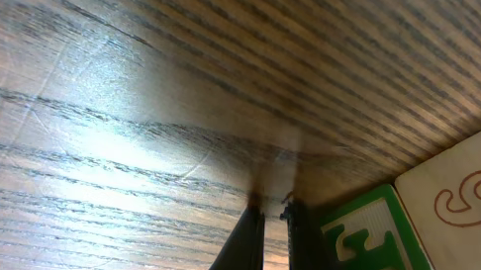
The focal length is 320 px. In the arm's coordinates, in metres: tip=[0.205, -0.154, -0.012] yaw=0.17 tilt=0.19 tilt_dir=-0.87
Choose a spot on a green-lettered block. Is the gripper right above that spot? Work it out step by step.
Green-lettered block: pixel (371, 240)
Going straight down, the gripper lands at: (269, 216)
Error right in the picture ≈ 0.026 m
Error up in the picture ≈ 0.007 m (measured in the arm's xy plane; from this camera angle, the point appears below the landing spot)
Picture right, in the arm's axes = (cos(yaw), sin(yaw)) = (cos(0.17), sin(0.17)) = (0.986, 0.169)
Picture up, in the arm's axes = (-sin(yaw), cos(yaw)) = (-0.169, 0.986)
Move = error right × picture right + error up × picture up = 0.026 × (0.986, 0.169) + 0.007 × (-0.169, 0.986) = (0.024, 0.011) m
New position = tip + move = (0.205, -0.154) + (0.024, 0.011) = (0.229, -0.143) m
Distance to move = √(0.024² + 0.011²) = 0.026 m
Lined up (within 0.02 m)? 0.026 ≥ 0.02, so no
